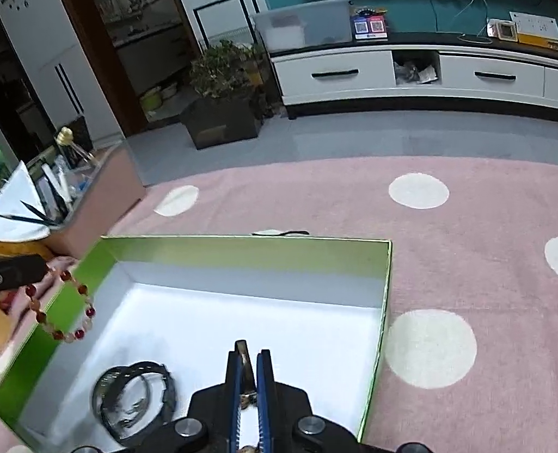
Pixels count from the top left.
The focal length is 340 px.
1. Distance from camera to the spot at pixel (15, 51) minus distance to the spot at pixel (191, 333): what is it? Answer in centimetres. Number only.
171.1
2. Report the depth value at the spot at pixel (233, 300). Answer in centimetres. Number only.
29.7
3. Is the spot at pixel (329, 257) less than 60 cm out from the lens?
Yep.
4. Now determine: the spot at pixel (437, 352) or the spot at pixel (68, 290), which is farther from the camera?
spot at pixel (68, 290)
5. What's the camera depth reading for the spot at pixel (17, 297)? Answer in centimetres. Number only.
37.6
